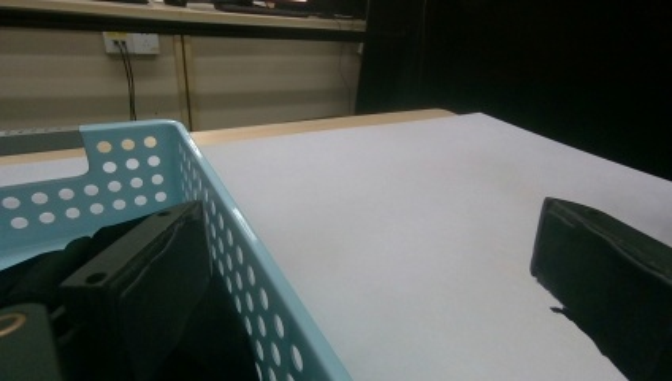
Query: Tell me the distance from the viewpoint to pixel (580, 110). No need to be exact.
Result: It's about 90 centimeters away.
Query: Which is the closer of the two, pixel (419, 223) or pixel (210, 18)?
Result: Looks like pixel (419, 223).
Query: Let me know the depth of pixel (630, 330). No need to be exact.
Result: About 6 centimeters from the camera.
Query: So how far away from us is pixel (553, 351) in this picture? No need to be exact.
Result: 22 centimeters, roughly.
